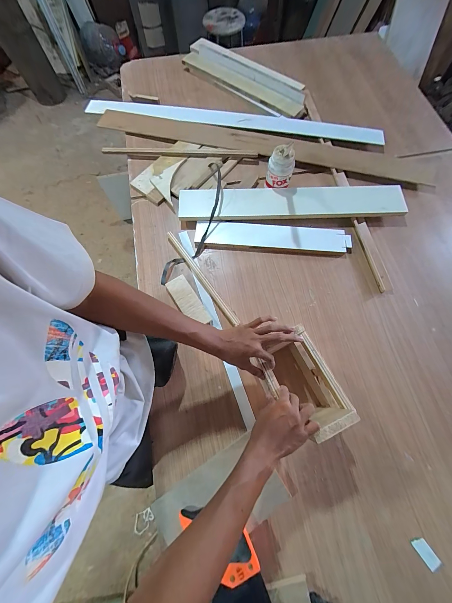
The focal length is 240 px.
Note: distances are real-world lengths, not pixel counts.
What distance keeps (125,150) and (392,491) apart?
124.2cm

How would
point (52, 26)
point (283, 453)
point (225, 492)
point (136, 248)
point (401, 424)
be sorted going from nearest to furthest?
point (225, 492) < point (283, 453) < point (401, 424) < point (136, 248) < point (52, 26)

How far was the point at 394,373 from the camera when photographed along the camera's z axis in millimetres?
626

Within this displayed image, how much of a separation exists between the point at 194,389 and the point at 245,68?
3.906 feet

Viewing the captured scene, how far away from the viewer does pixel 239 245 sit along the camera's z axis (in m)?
0.740

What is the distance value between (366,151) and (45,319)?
3.464ft

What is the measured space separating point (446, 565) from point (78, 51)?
126.05 inches

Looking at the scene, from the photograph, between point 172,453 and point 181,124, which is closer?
point 172,453

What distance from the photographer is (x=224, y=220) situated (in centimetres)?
75.7

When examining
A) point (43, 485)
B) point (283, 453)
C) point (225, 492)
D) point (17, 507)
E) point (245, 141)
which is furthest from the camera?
point (245, 141)

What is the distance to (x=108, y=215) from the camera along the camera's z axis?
1.693 metres

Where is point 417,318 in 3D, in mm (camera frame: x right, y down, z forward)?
(516, 45, 653)

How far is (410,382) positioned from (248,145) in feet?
2.917

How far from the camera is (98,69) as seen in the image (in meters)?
1.947

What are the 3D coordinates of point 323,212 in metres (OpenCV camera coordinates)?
(0.304, -0.278, 0.755)

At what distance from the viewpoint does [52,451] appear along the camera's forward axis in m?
0.235

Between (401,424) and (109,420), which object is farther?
(401,424)

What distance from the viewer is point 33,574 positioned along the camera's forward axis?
7.64 inches

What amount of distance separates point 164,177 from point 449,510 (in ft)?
3.762

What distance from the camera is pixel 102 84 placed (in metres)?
1.977

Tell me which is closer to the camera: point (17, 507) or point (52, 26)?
point (17, 507)

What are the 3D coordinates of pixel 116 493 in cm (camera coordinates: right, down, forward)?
(-52.7, 92.5, 117.0)

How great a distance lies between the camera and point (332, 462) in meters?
0.557
